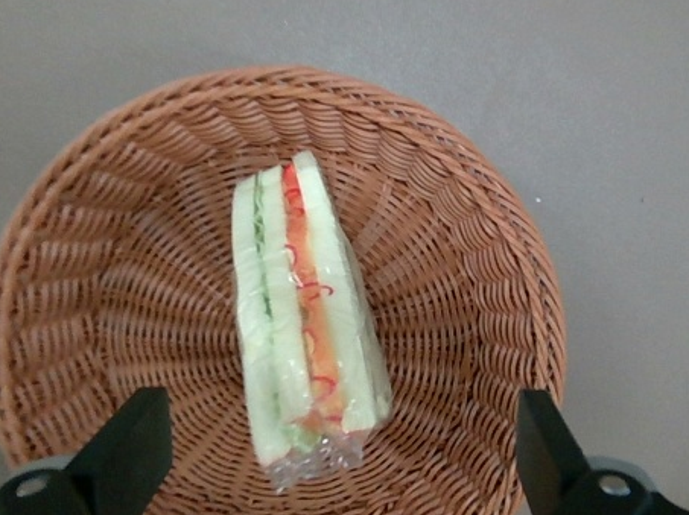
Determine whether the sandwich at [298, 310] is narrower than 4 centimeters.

No

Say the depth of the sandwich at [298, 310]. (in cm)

24.6 centimeters

